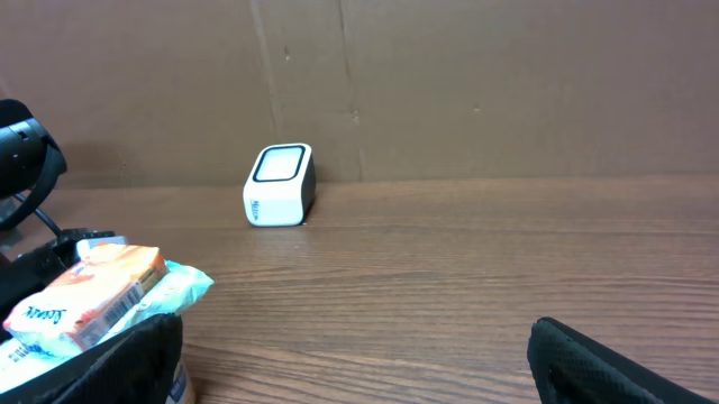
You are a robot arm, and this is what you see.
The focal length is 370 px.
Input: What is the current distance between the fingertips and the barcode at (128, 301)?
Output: 19.0 cm
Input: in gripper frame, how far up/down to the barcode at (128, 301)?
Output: down by 7.7 cm
